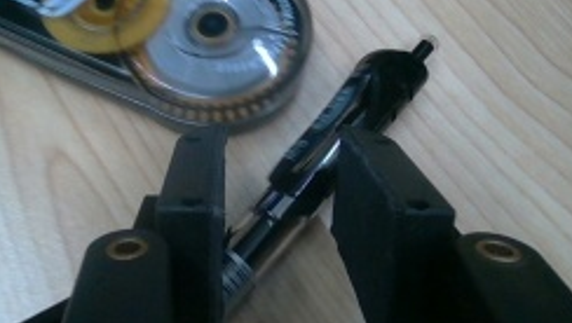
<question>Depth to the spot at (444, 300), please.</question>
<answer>7.4 centimeters</answer>
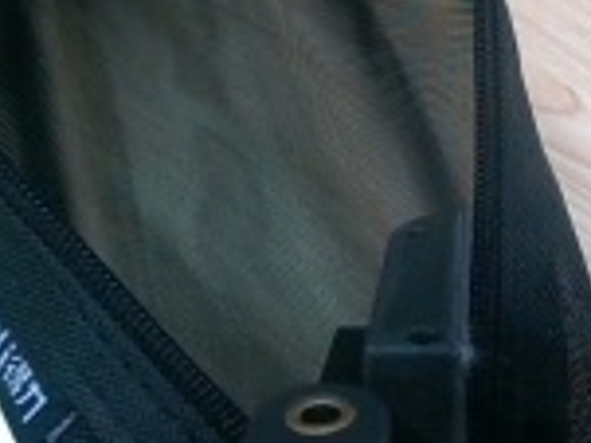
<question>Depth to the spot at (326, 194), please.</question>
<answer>18.9 centimeters</answer>
